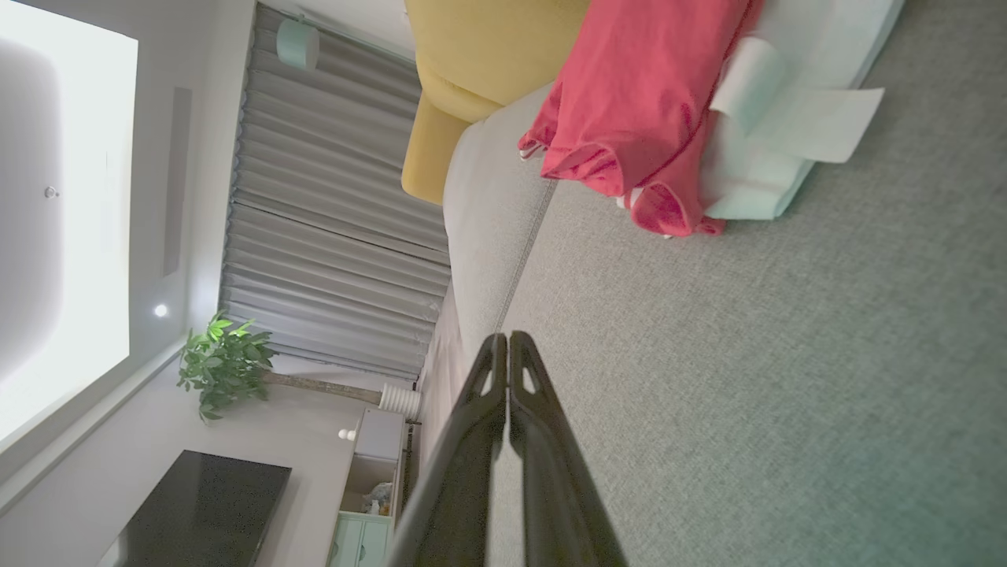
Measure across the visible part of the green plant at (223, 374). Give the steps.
Actual size ≈ 77.1 cm
Edge pixels: (217, 419), (232, 323)
Size in the image = √((232 - 217)² + (419 - 323)²) = 97 px
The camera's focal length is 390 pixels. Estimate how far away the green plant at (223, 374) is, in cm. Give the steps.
Distance from the camera = focal length · actual size / size in the image = 390 · 77.1 / 97 = 310.0 cm
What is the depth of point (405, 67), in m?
3.127
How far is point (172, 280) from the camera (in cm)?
324.0
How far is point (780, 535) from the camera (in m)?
0.115
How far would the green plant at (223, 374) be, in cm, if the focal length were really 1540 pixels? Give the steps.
Distance from the camera = focal length · actual size / size in the image = 1540 · 77.1 / 97 = 1224.1 cm
